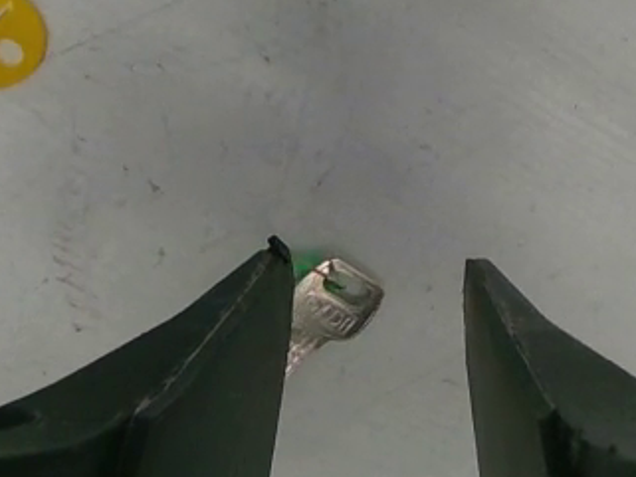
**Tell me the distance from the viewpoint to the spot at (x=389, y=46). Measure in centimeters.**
approximately 18.2 centimeters

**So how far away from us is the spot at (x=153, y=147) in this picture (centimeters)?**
approximately 18.4 centimeters

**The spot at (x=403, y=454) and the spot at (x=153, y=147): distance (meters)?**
approximately 0.119 meters

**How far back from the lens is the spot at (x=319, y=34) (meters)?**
approximately 0.178 meters

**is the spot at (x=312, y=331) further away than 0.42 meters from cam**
nope

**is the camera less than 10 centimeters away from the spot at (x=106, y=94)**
nope

